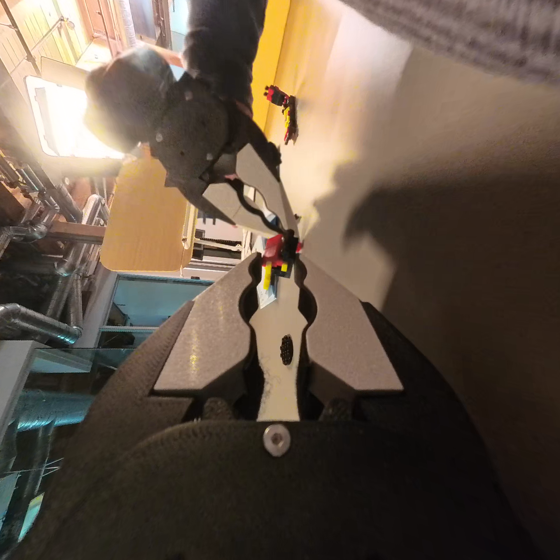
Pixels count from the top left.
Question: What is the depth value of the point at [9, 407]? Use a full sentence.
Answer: The camera sees the point at [9, 407] at a depth of 2.1 meters.

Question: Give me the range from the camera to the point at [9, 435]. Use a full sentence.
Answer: The point at [9, 435] sits 2.5 meters from the camera.

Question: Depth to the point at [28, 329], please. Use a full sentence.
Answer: The distance between the lens and the point at [28, 329] is 2.4 meters.

